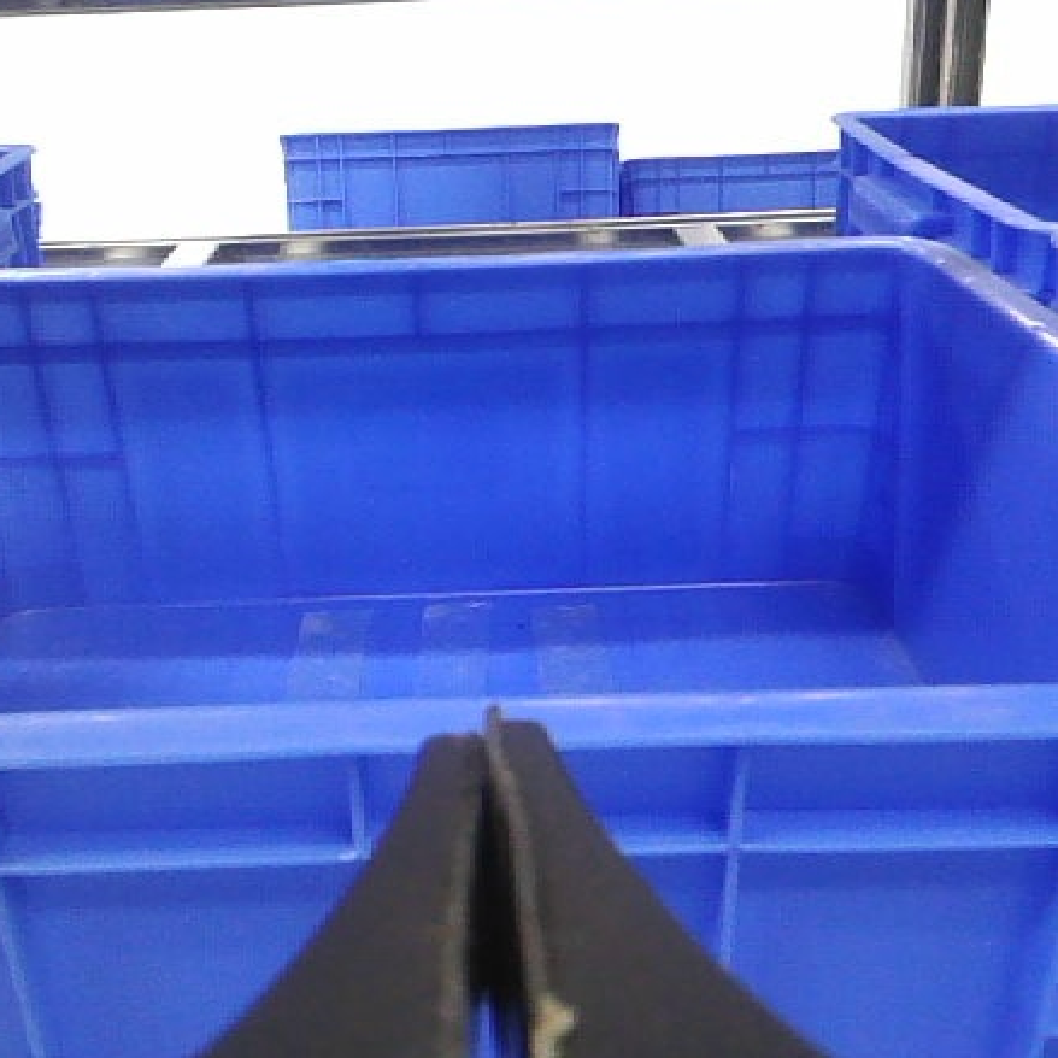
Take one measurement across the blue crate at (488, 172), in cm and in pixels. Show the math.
Actual size ≈ 42.8 cm
Edge pixels: (286, 183), (619, 170)
Size in pixels = √((619 - 286)² + (183 - 170)²) = 333 px
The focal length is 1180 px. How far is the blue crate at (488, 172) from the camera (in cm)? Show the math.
Depth = focal length × actual size / size in pixels = 1180 × 42.8 / 333 = 151.7 cm
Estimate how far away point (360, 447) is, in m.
0.518
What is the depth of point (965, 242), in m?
0.571
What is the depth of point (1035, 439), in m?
0.381
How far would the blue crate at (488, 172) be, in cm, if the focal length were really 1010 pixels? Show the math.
Depth = focal length × actual size / size in pixels = 1010 × 42.8 / 333 = 129.8 cm
